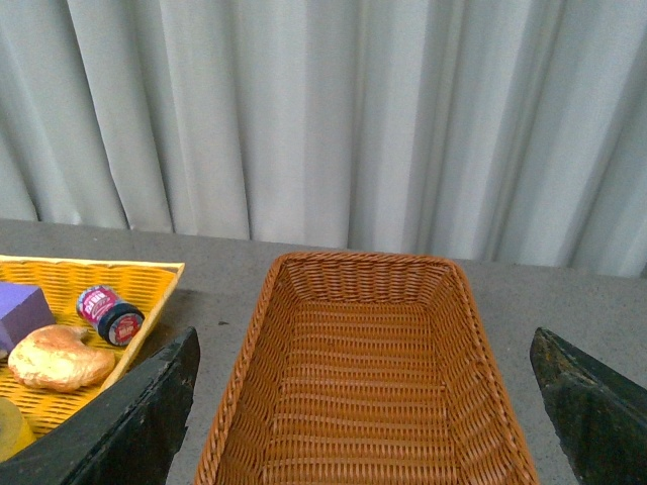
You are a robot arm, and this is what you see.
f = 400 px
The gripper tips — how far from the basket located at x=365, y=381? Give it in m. 0.345 metres
